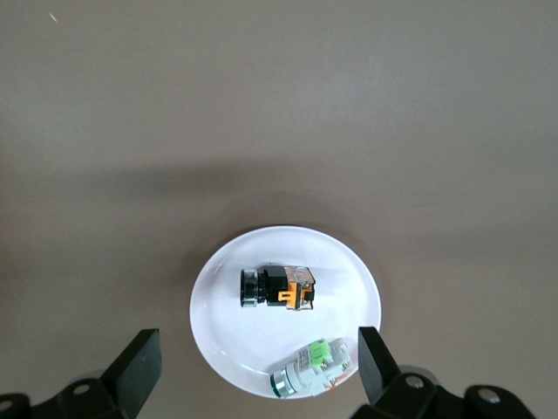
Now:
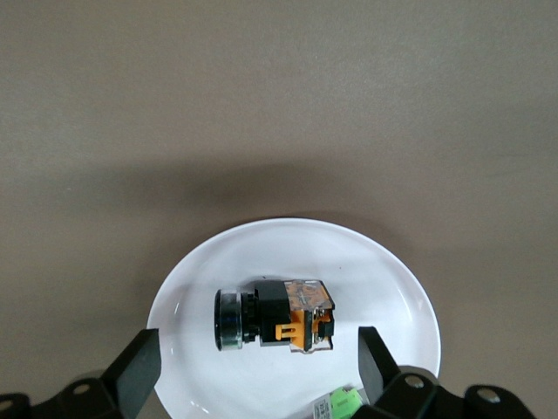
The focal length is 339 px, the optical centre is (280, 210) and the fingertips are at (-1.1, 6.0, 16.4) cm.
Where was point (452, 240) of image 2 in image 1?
[392, 245]
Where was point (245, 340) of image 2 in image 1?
[259, 300]
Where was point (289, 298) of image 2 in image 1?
[287, 276]
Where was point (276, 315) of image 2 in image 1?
[279, 286]
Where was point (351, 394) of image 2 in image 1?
[323, 344]
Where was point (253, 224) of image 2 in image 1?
[265, 229]
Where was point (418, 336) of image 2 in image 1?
[368, 307]
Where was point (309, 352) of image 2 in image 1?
[298, 310]
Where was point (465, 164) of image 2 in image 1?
[401, 198]
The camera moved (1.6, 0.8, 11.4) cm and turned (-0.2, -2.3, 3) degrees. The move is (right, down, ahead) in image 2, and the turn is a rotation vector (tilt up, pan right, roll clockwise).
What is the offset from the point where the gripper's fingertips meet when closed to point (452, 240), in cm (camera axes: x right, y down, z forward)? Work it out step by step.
Match in image 1: (392, 245)
Lens distortion: small
Corrected for the turn = (392, 245) rotated by (0.2, 2.3, -3) degrees = (409, 238)
Shift in x = 409 - 452 = -43 px
Pixels from centre = 409 - 280 = 129 px
Depth = (focal length · move right - pixels from centre · move ahead) / shift = (339 · 1.6 - 129 · 11.4) / (-43) = (542.4 - 1470.6) / (-43) = -928.2 / (-43) = 21.6 cm
Right of the camera = (x - centre x) · depth / focal length = (452 - 280) · 21.6 / 339 = 11.0 cm
Down from the camera = (y - centre y) · depth / focal length = (240 - 210) · 21.6 / 339 = 1.9 cm
From the fingertips = (right, down, depth) - fingertips = (11.0, 1.9, 21.6) - (-1.1, 6.0, 16.4) = (12.1, -4.1, 5.2) cm
Between the fingers? no
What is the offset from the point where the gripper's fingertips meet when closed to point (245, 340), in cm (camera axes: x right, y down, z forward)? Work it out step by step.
Match in image 1: (259, 300)
Lens distortion: small
Corrected for the turn = (259, 300) rotated by (0.2, 2.3, -3) degrees = (277, 299)
Shift in y = 299 - 340 = -41 px
Pixels from centre = 299 - 210 = 89 px
Depth = (focal length · move down - pixels from centre · move ahead) / shift = (339 · 0.8 - 89 · 11.4) / (-41) = (271.2 - 1014.6) / (-41) = -743.4 / (-41) = 18.1 cm
Right of the camera = (x - centre x) · depth / focal length = (245 - 280) · 18.1 / 339 = -1.9 cm
Down from the camera = (y - centre y) · depth / focal length = (340 - 210) · 18.1 / 339 = 6.9 cm
From the fingertips = (right, down, depth) - fingertips = (-1.9, 6.9, 18.1) - (-1.1, 6.0, 16.4) = (-0.8, 0.9, 1.7) cm
Between the fingers? no
